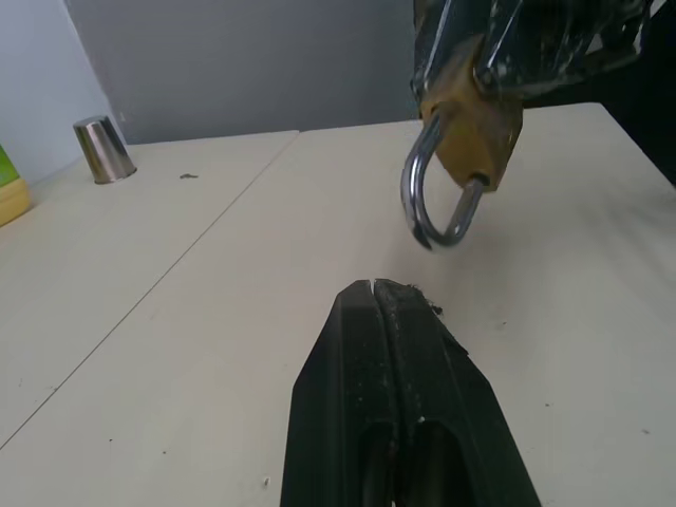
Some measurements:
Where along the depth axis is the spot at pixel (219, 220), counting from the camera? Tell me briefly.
It's roughly 0.401 meters from the lens.
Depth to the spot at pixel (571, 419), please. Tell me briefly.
Depth: 0.171 meters.
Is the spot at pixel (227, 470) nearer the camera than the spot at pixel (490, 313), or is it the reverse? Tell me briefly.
Pretty sure it's the spot at pixel (227, 470).
